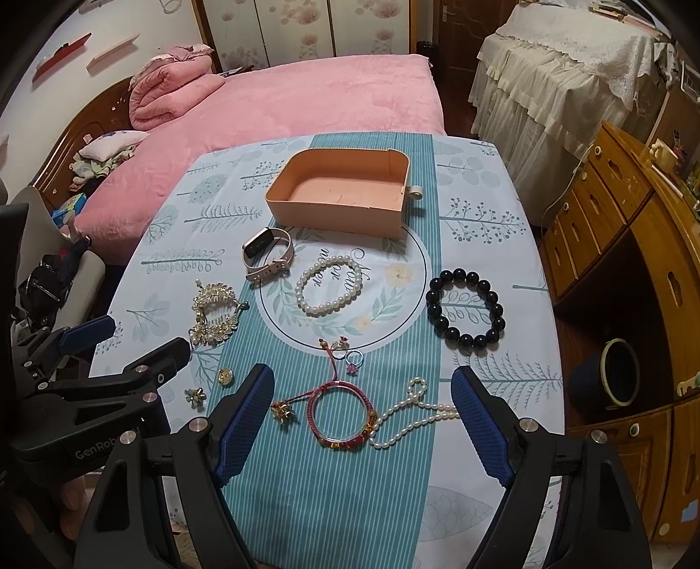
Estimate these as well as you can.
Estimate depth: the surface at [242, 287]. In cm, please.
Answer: Around 31.6 cm.
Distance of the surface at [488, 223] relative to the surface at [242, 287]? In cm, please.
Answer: Around 33.1 cm.
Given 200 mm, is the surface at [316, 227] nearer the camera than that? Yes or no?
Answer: No.
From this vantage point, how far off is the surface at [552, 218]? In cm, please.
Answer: Around 96.2 cm.
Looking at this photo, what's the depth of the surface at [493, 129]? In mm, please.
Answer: Around 1227 mm.
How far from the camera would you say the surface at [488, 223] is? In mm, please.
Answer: Around 330 mm.
